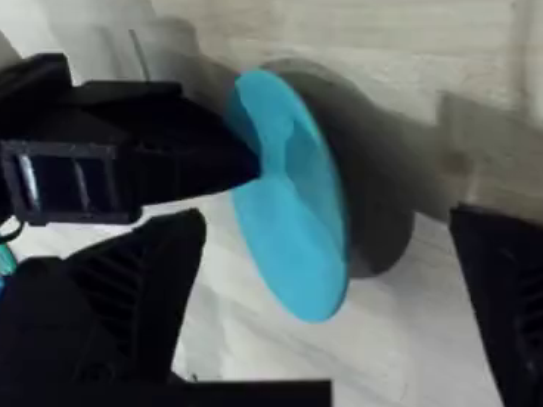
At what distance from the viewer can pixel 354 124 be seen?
0.221m

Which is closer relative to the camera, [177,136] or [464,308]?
[464,308]

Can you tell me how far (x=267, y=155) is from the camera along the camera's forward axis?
0.254 metres

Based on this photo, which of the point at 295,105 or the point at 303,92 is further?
the point at 303,92

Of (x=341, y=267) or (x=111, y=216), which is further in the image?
(x=111, y=216)

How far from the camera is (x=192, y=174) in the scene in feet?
0.802

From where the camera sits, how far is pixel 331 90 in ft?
0.729

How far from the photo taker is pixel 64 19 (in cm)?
36.5

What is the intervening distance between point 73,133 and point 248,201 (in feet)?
0.306

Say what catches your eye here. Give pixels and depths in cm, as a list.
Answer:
- tilted plate (286, 211): 25.4 cm

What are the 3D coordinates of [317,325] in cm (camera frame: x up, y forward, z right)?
(-7.1, 31.5, 2.7)

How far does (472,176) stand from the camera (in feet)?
0.625

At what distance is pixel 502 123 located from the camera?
173mm

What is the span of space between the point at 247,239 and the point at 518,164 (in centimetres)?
15.9

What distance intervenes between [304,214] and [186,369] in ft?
1.070

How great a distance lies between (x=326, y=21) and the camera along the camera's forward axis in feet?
0.679

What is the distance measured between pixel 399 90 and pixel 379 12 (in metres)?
0.029

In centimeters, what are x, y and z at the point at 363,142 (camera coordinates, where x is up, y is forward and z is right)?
(2.6, 22.2, 3.9)
